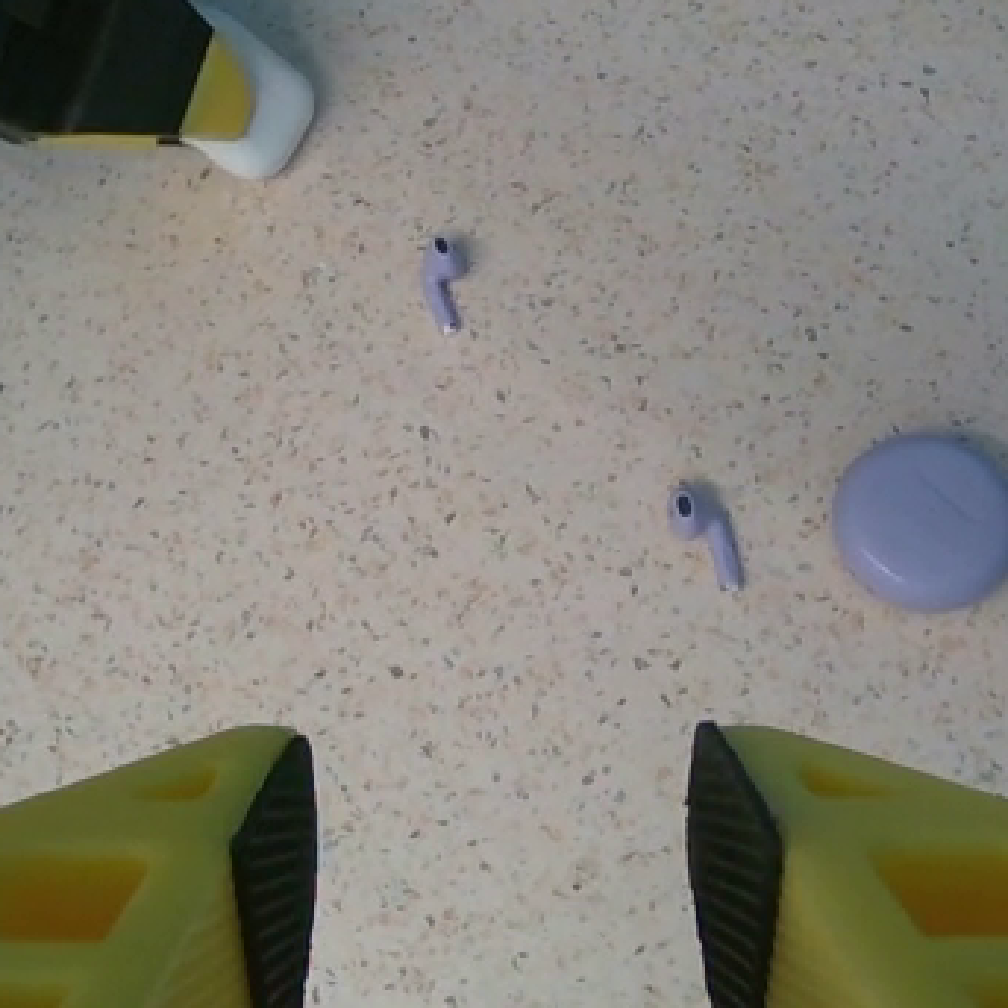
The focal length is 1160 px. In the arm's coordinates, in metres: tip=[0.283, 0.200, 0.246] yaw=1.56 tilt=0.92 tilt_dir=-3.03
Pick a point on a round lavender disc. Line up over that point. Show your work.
Round lavender disc: pixel (930, 521)
Where the gripper would land: (647, 865)
Gap right in the image ~ 0.082 m
Gap up in the image ~ 0.083 m
Image right, in the arm's axes = (cos(yaw), sin(yaw)) = (cos(1.56), sin(1.56)) = (0.011, 1.000)
Image up, in the arm's axes = (-sin(yaw), cos(yaw)) = (-1.000, 0.011)
Move = gap right * image right + gap up * image up = 0.082 * (0.011, 1.000) + 0.083 * (-1.000, 0.011) = (-0.082, 0.083) m
New position = tip + move = (0.283, 0.200) + (-0.082, 0.083) = (0.201, 0.283) m
Length of the move = sqrt((-0.082)**2 + 0.083**2) = 0.117 m
Lined up before the move (within 0.02 m)? 0.117 >= 0.02, so no
